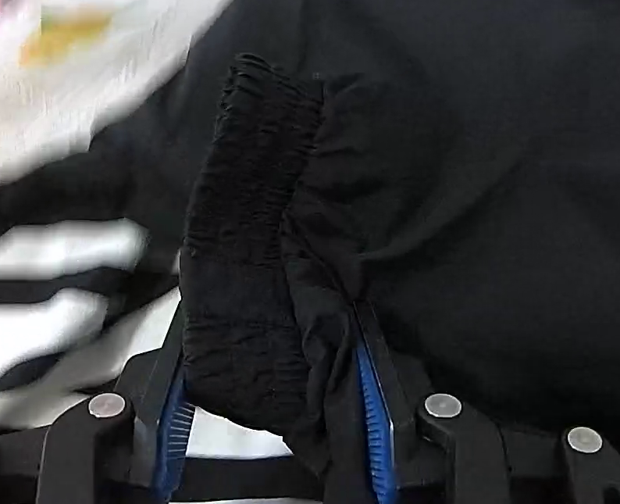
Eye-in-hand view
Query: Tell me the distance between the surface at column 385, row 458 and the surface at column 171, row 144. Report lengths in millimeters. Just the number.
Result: 138
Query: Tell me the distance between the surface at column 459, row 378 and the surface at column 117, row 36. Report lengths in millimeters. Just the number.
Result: 247
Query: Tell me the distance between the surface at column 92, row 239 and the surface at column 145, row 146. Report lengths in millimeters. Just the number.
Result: 41
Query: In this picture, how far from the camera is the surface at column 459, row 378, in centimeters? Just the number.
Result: 11.1
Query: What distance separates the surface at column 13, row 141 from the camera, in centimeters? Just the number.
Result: 20.2
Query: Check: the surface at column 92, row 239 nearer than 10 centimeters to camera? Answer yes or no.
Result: No.
